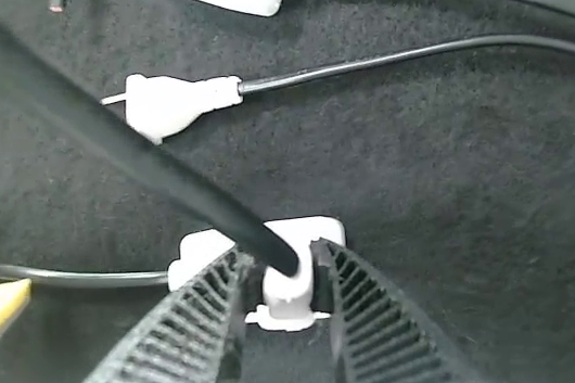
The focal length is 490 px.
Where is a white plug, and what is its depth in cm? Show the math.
Position in the image: (163, 104)
Edges: (170, 135), (172, 79)
Span in the image = √((172 - 170)² + (135 - 79)²) = 56 px
Physical span ≈ 1.9 cm
Distance from the camera = focal length · physical span / span in the image = 490 · 1.9 / 56 = 16.6 cm
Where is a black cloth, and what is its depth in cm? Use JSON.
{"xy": [500, 179], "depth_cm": 14.5}
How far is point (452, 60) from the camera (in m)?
0.15
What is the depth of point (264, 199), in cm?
16.2
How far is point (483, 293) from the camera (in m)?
0.14
